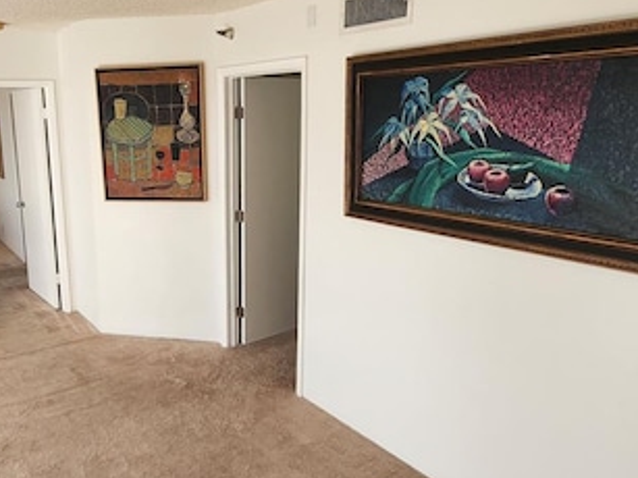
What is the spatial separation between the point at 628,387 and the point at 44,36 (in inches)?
154

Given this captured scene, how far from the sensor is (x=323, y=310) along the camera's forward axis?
3.02 m

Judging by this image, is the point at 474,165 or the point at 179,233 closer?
the point at 474,165

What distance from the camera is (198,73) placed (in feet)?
11.1

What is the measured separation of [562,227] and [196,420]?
198 centimetres

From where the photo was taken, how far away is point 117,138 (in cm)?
352

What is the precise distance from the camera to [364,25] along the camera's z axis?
98.5 inches

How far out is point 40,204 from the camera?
163 inches

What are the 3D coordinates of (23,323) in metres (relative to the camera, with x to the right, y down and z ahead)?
(-2.37, 0.69, 3.98)

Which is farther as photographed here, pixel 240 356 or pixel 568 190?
pixel 240 356

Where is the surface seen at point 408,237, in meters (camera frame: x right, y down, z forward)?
(0.37, -0.01, 2.51)

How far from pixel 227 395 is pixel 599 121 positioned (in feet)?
7.52

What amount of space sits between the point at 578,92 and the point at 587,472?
51.3 inches

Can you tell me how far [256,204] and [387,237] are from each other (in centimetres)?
133

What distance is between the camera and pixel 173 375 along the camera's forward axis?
335 centimetres

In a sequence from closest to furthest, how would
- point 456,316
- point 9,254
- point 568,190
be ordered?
point 568,190 < point 456,316 < point 9,254

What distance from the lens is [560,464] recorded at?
2205 mm

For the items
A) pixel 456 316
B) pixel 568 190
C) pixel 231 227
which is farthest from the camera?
pixel 231 227

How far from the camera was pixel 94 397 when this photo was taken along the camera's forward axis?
118 inches

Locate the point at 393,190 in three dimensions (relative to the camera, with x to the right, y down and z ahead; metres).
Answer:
(0.30, -0.22, 2.48)

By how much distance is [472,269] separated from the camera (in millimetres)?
2300

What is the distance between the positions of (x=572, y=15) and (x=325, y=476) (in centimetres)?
206

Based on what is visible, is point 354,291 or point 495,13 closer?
point 495,13
